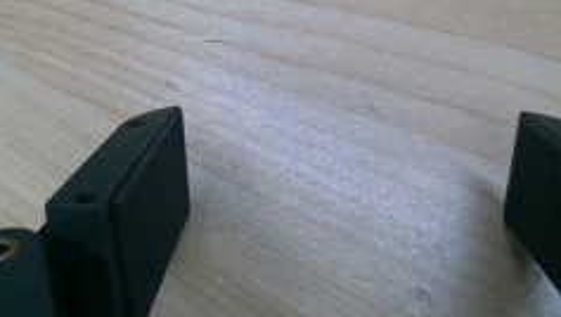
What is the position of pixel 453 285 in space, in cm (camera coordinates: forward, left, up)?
(10.0, -3.4, -2.5)

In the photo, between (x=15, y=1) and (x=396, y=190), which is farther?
(x=15, y=1)

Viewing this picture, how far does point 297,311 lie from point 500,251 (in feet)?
0.139

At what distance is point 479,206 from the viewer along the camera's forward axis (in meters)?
0.106

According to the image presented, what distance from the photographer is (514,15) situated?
12.7cm

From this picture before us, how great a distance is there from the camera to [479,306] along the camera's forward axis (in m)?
0.098

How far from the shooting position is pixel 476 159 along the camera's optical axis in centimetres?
11.1

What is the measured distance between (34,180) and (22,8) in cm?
5.0

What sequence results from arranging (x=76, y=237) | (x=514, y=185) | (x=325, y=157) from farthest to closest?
1. (x=325, y=157)
2. (x=514, y=185)
3. (x=76, y=237)

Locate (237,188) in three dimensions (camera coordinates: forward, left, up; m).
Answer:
(0.110, 0.009, -0.006)

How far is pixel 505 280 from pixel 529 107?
0.041 m

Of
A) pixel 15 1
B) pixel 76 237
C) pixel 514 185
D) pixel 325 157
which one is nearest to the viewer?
pixel 76 237

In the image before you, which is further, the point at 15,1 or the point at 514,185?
the point at 15,1

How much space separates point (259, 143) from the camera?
11.5 centimetres

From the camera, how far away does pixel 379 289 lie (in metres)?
0.100

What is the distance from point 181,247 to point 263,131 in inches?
1.20

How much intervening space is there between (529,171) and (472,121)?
0.107 ft

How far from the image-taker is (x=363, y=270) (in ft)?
0.335

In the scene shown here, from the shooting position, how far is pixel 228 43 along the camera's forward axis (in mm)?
126

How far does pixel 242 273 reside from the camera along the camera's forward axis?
0.103m

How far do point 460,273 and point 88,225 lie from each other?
2.78 inches

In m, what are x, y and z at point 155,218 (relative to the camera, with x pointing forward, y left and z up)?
(0.078, 0.018, -0.009)
